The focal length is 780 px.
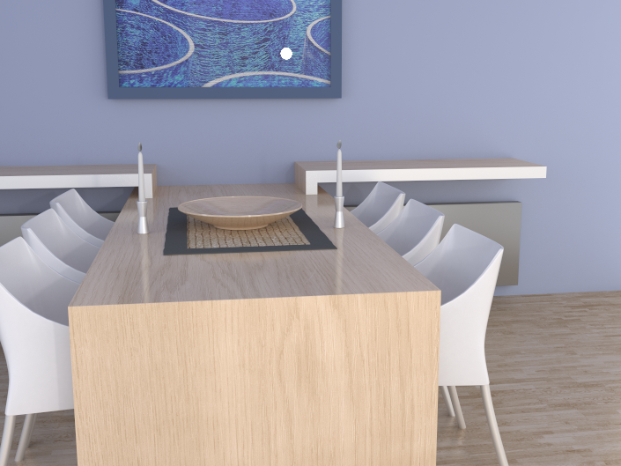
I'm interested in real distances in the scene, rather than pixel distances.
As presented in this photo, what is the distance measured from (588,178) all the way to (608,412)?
1975 millimetres

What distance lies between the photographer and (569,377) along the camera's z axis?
3.44m

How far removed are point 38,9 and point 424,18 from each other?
2.07m

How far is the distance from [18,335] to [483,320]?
1357 mm

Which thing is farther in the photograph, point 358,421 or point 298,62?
point 298,62

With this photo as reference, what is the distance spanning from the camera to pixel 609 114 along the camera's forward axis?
462 cm

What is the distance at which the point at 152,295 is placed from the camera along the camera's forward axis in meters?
2.14

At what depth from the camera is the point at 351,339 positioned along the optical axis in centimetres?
216

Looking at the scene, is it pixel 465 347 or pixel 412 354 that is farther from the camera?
pixel 465 347

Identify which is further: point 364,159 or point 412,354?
point 364,159

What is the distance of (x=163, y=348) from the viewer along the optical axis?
6.86 feet

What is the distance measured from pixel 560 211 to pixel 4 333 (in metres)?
3.47

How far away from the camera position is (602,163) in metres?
4.68

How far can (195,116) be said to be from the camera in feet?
14.1

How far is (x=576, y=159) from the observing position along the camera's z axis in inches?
183

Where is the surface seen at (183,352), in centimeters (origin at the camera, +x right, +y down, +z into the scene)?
(-34, 32, 210)

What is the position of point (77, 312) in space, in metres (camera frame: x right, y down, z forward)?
(-0.60, 0.21, 2.04)

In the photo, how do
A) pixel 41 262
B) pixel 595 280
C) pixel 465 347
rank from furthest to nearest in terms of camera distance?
1. pixel 595 280
2. pixel 41 262
3. pixel 465 347

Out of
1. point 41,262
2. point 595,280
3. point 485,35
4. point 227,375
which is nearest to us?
point 227,375

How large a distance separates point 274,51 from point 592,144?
198 cm

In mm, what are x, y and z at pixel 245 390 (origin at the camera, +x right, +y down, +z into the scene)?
(-178, 432, 2149)

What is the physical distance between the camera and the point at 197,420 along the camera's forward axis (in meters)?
2.15

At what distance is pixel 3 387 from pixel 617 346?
9.39 feet
